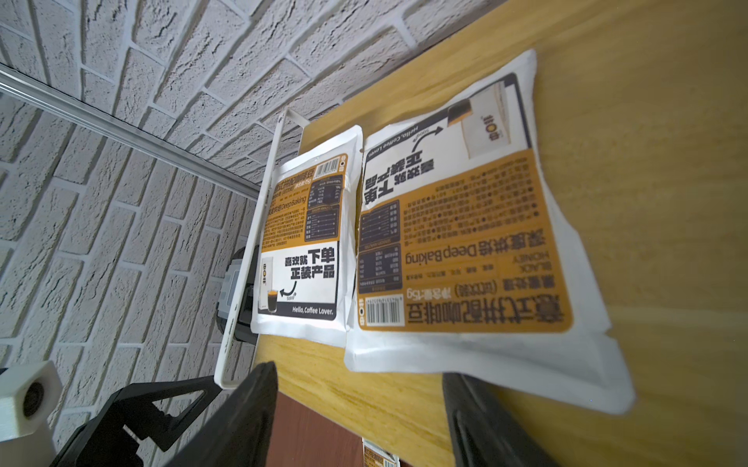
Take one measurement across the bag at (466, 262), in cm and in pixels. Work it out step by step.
Real span ≈ 8.9 cm
Edges: (357, 295), (575, 231)
Apparent span = √((575 − 357)² + (295 − 231)²) = 227 px
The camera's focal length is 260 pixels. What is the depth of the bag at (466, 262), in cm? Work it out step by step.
Depth = focal length × real span / apparent span = 260 × 8.9 / 227 = 10.2 cm
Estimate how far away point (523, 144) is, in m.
0.10
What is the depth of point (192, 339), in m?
0.66
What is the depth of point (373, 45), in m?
0.30
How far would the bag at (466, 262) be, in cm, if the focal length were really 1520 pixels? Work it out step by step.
Depth = focal length × real span / apparent span = 1520 × 8.9 / 227 = 59.6 cm
